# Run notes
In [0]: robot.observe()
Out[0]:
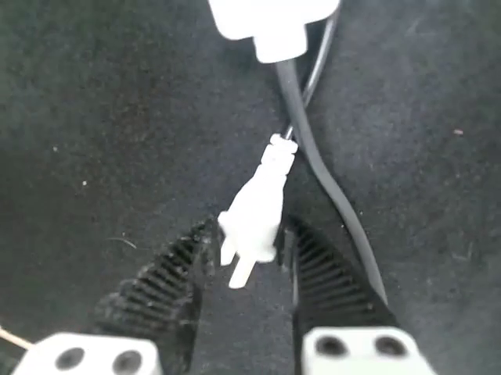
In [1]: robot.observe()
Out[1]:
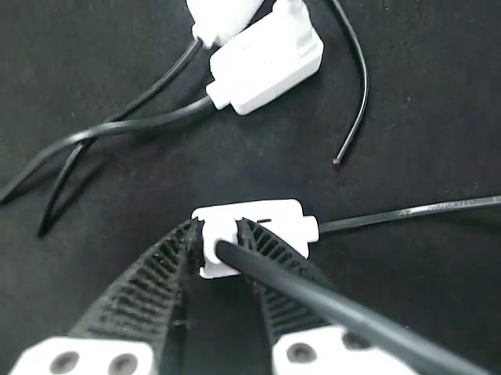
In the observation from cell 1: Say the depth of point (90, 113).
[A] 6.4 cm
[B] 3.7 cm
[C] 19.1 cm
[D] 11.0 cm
[C]
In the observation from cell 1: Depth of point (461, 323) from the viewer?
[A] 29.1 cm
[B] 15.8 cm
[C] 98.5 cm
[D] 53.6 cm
[B]
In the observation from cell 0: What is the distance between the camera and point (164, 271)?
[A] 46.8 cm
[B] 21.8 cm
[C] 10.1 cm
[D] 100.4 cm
[C]
